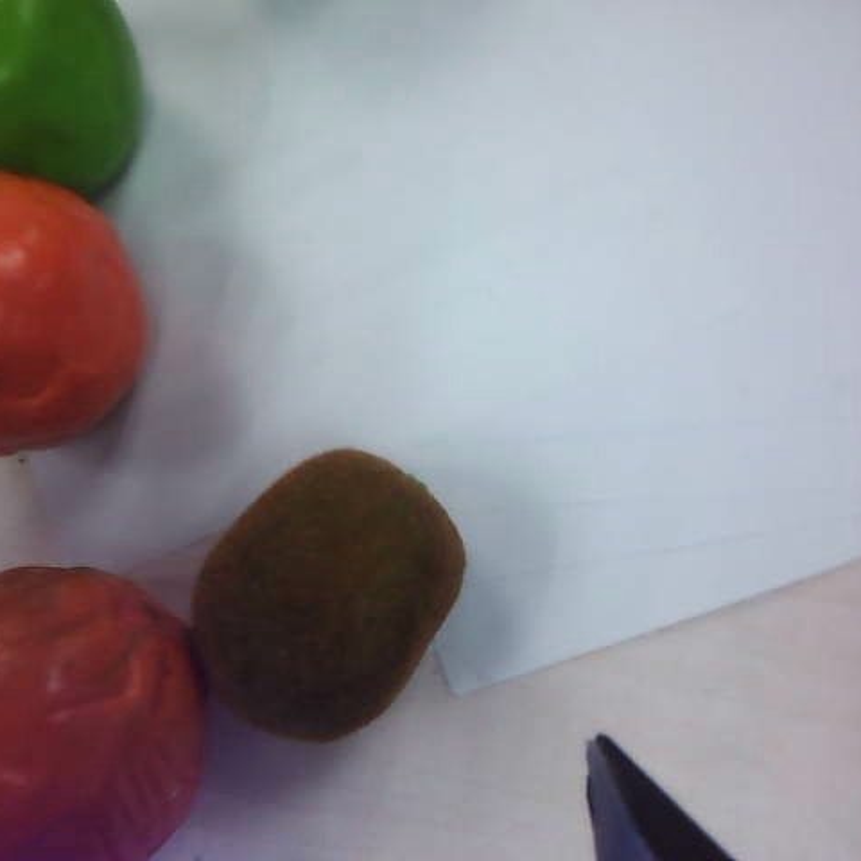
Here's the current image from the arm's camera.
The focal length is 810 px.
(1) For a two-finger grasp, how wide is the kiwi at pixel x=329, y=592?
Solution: 7 cm.
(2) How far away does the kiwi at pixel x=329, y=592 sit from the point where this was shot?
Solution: 18 cm.
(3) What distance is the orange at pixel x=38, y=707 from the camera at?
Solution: 17 cm.
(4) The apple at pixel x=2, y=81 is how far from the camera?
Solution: 22 cm.
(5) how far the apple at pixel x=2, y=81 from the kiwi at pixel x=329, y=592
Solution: 16 cm.
